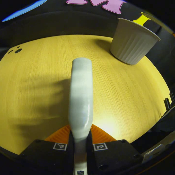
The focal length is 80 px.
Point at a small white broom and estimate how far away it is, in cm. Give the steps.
Position in the image: (81, 94)
Edges: (68, 116), (93, 116)
Size in the image = 93 - 68 = 25 px
True size: about 3.2 cm
Distance from the camera = focal length * true size / size in the image = 80 * 3.2 / 25 = 10.2 cm
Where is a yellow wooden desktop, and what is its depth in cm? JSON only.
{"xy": [28, 92], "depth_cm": 19.8}
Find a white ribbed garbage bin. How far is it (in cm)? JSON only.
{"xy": [132, 41], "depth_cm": 18.5}
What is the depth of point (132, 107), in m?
0.204
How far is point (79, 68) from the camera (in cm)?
12.2
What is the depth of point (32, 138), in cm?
14.0
